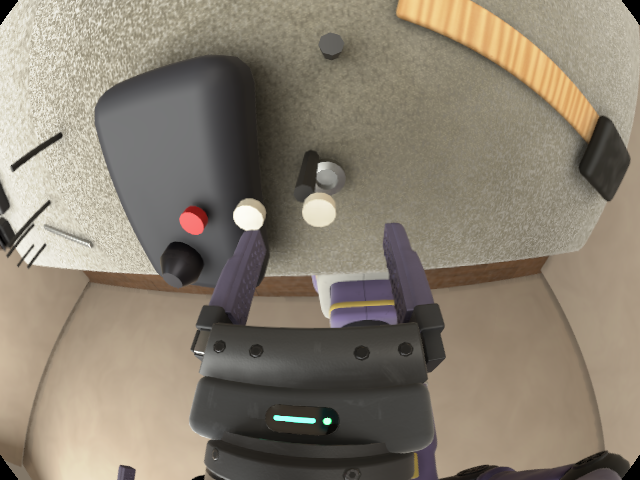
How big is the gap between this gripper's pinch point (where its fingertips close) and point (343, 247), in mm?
140

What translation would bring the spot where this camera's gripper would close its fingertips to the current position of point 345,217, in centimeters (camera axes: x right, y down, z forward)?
(2.5, -2.2, 10.9)

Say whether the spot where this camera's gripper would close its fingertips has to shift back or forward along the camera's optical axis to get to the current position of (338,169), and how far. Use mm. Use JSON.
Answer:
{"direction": "forward", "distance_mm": 64}

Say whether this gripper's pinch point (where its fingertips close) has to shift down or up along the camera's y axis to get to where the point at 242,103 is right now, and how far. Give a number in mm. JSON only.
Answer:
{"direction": "up", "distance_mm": 84}

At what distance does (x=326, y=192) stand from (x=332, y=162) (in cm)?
3.0

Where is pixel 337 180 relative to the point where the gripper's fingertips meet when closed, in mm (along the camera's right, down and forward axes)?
(15, -52, 73)

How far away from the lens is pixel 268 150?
0.634ft

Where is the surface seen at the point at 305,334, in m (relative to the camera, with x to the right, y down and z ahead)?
(-0.004, 0.029, 0.067)

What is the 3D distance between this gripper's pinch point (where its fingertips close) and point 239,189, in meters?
0.07

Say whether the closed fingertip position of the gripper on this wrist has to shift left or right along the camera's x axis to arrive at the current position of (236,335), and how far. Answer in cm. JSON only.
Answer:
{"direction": "left", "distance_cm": 2.8}

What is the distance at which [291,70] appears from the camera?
0.480ft

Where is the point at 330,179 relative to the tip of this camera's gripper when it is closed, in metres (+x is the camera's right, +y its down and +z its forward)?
(0.009, -0.054, 0.080)

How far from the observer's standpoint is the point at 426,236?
251mm

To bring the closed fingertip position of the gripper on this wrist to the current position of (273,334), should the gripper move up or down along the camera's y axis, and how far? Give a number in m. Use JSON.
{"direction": "down", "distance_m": 0.031}

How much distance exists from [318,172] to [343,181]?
0.081ft

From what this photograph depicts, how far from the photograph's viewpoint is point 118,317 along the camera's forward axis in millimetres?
1467

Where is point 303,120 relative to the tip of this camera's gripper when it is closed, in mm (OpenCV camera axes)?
(-15, -97, 44)

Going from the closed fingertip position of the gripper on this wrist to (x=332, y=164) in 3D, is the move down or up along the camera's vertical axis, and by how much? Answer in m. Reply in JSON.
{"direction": "up", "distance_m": 0.063}

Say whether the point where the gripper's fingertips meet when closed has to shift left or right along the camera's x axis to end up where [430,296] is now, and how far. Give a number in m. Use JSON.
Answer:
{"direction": "right", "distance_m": 0.043}

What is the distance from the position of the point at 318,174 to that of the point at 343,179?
0.95 inches
